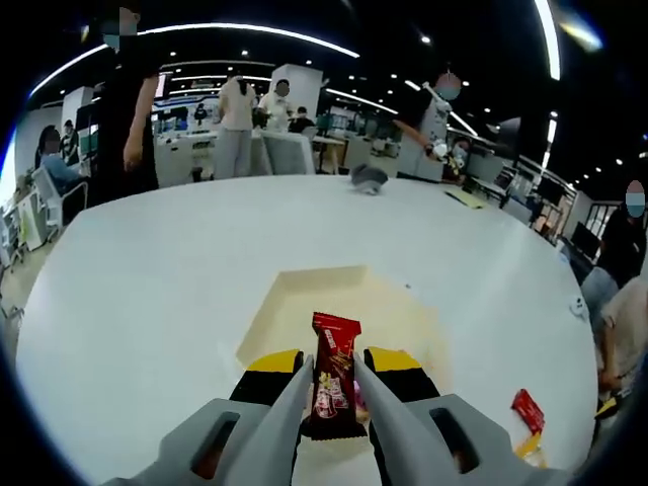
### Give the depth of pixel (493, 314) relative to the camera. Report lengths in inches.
11.0 in

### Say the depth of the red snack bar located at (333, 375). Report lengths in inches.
4.2 in

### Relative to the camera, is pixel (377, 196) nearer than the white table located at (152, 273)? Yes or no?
no

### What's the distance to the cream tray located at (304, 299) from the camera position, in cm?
24.0 cm

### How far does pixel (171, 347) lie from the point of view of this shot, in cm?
15.9 cm

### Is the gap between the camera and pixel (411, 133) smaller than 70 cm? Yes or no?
no

